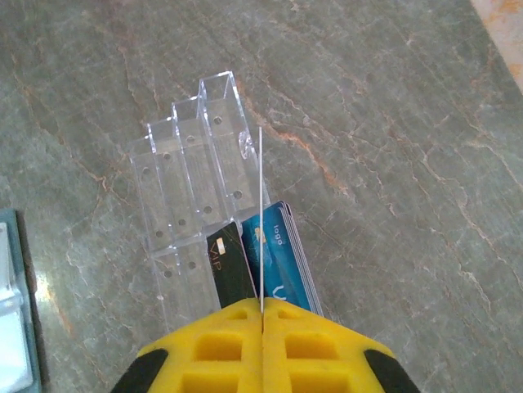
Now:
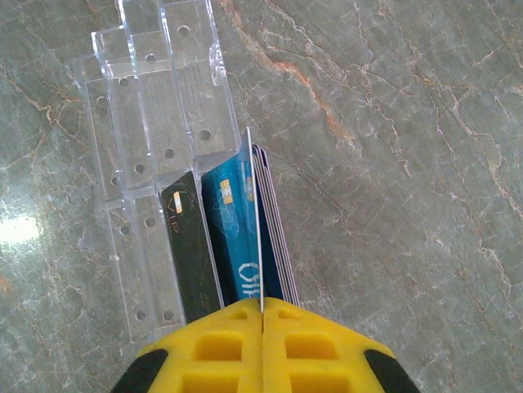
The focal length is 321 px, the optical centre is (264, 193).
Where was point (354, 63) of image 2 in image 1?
[342, 130]
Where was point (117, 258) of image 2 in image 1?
[162, 298]
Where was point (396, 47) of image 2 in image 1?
[373, 116]
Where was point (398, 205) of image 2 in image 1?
[388, 240]
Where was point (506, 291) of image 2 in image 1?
[486, 307]
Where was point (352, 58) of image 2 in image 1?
[340, 127]
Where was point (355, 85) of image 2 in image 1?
[345, 147]
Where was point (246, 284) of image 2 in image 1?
hidden
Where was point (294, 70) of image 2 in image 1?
[296, 138]
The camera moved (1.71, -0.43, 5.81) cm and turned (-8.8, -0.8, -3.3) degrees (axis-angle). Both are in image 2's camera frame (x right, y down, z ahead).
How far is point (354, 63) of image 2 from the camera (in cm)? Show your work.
Same point in image 1: (342, 130)
Lens distortion: small
Without the rotation = (342, 130) rotated by (8.8, 0.8, 3.3) degrees = (355, 82)
Disparity in y = 82 - 63 = 19 px
Pixels from centre = 82 - 193 = -111 px
Depth = (focal length * move down - pixels from centre * move ahead) / disparity = (321 * (-0.43) - (-111) * 5.81) / 19 = (-138.03 - (-644.91)) / 19 = 506.88 / 19 = 26.7 cm
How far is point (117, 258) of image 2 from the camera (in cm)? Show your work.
Same point in image 1: (162, 298)
Lens distortion: small
Without the rotation = (162, 298) rotated by (8.8, 0.8, 3.3) degrees = (166, 240)
Disparity in x = 166 - 117 = 49 px
Pixels from centre = 166 - 264 = -98 px
Depth = (focal length * move right - pixels from centre * move ahead) / disparity = (321 * 1.71 - (-98) * 5.81) / 49 = (548.91 - (-569.38)) / 49 = 1118.29 / 49 = 22.8 cm
